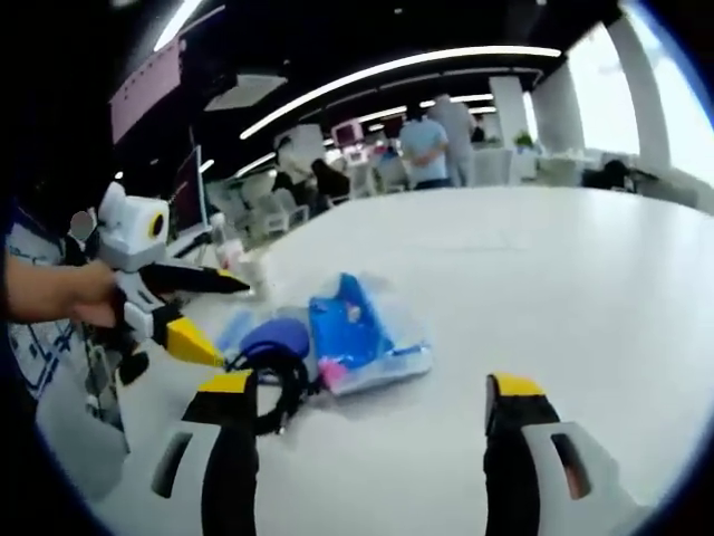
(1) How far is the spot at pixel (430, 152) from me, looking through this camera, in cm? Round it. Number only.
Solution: 210
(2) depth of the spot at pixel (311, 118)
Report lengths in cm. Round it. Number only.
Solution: 474
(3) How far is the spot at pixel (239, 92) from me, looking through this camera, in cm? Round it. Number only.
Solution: 204
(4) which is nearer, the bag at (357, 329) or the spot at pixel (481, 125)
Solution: bag at (357, 329)
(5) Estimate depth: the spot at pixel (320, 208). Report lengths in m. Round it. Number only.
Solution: 2.89
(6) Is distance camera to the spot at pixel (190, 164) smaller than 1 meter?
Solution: yes
